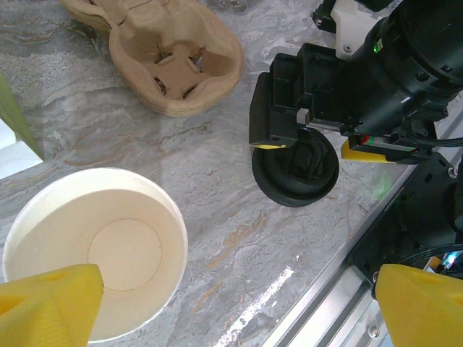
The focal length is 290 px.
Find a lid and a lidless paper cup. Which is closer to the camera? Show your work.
Lid: pixel (278, 182), depth: about 27.8 cm
Lidless paper cup: pixel (87, 253), depth: about 23.7 cm
Depths: 23.7 < 27.8
Closer: lidless paper cup
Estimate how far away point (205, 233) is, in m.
0.27
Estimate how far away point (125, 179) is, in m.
0.17
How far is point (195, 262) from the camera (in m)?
0.26
